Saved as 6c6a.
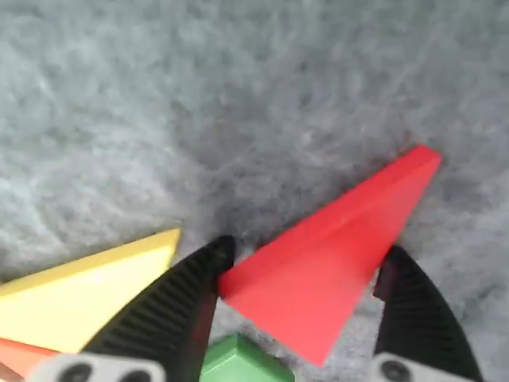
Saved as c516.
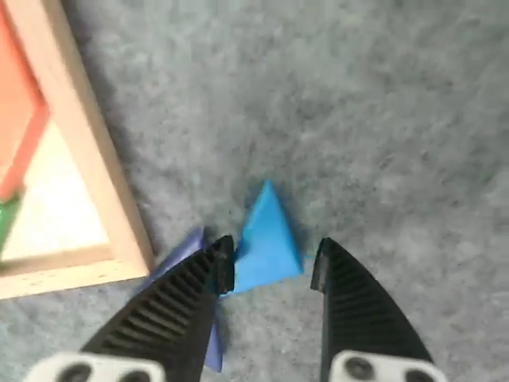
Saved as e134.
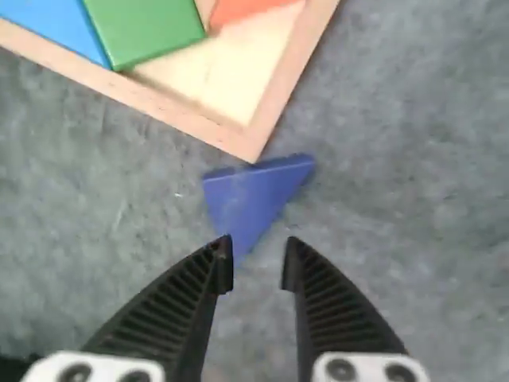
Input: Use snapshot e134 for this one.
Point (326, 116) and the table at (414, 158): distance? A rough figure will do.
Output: 43 mm
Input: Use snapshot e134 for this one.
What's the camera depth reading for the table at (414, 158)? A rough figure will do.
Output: 155 mm
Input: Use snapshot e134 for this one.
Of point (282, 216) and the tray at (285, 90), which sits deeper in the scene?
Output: point (282, 216)
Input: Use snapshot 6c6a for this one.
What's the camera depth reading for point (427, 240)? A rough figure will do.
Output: 116 mm
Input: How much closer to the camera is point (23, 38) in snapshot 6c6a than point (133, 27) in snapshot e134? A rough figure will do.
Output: 41 mm
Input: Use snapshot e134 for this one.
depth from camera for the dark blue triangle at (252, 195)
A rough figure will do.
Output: 154 mm
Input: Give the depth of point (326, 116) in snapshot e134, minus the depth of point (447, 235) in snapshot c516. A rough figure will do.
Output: 22 mm
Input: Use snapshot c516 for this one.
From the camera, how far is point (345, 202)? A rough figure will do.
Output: 123 mm
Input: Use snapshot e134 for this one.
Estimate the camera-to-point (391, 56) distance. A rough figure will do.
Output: 139 mm
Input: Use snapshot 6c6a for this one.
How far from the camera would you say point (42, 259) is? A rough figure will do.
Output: 127 mm
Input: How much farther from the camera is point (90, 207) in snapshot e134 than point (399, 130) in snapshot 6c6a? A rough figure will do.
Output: 68 mm
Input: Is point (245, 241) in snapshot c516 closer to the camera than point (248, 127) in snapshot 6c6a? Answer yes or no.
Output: no
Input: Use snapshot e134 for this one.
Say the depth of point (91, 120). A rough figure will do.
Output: 149 mm
